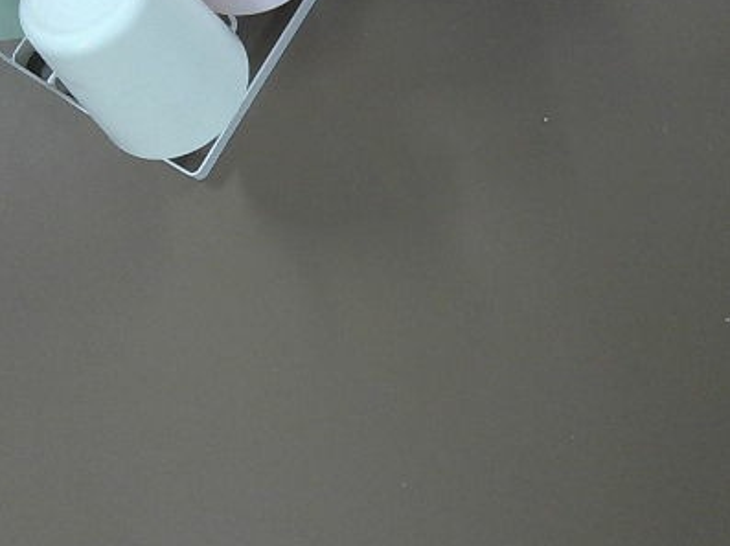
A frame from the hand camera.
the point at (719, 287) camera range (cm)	44.2
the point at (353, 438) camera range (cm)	45.4
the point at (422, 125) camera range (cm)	46.2
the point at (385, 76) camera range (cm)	46.5
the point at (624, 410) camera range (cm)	44.2
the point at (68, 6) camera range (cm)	31.2
